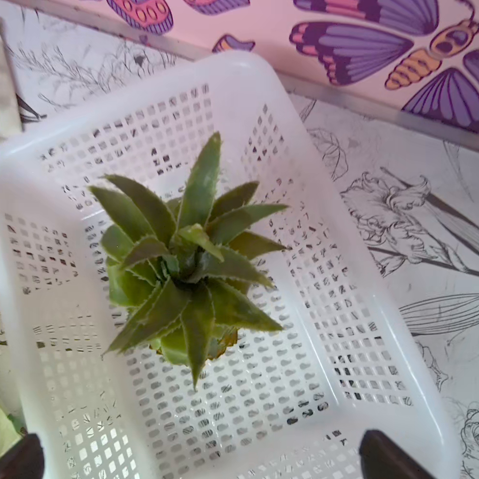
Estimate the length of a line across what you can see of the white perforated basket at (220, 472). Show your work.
Real size ≈ 27.0 cm
Edges: (24, 411), (377, 271)
Size in pixels = √((377 − 24)² + (411 − 271)²) = 380 px
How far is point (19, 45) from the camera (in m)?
0.420
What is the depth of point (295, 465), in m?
0.280
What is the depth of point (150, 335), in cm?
12.0
